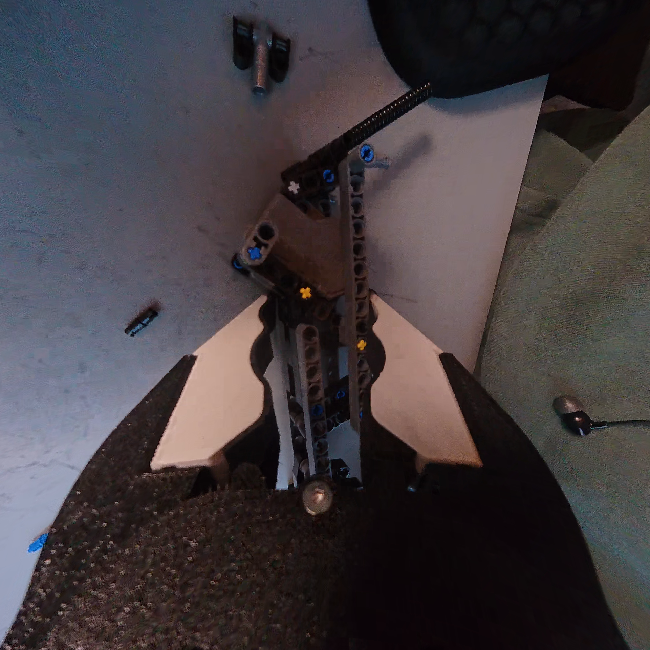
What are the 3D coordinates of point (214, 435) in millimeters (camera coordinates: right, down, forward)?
(-27, 27, 67)

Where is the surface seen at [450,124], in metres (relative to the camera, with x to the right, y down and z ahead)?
(0.075, -0.120, 0.163)

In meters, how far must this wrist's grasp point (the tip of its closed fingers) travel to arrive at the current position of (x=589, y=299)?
0.151

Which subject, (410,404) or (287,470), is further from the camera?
(287,470)

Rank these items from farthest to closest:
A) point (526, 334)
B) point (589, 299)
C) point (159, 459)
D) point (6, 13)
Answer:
point (526, 334) → point (589, 299) → point (6, 13) → point (159, 459)

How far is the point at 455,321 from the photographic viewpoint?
0.204 metres

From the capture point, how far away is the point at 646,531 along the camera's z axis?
14.2 centimetres

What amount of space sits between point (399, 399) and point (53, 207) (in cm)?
15.6

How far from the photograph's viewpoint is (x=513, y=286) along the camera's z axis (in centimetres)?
18.9

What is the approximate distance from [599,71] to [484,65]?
0.257m

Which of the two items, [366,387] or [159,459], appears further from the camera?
[366,387]

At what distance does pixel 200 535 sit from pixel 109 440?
37mm

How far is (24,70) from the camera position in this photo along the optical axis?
4.00 inches

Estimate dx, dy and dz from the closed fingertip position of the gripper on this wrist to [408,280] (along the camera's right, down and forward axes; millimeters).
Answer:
(56, -15, 29)

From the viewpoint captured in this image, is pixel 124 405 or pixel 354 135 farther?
pixel 124 405

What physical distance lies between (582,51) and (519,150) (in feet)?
0.183

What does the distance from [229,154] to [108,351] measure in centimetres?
11.3

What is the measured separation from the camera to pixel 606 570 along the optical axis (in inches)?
6.30

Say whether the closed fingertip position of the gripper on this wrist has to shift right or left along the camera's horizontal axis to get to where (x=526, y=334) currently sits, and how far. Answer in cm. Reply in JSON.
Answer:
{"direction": "right", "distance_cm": 13.5}

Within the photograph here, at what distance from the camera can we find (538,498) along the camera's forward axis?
0.183 feet

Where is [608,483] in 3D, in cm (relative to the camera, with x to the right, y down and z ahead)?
(16.2, 9.1, 15.5)

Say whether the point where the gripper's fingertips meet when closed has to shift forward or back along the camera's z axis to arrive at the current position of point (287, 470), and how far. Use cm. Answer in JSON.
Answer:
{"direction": "forward", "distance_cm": 3.5}

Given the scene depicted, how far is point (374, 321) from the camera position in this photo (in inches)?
4.80

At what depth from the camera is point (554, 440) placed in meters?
0.177

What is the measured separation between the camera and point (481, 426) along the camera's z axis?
7.0 centimetres

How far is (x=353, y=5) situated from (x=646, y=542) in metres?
0.309

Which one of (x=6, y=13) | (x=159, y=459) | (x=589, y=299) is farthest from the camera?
(x=589, y=299)
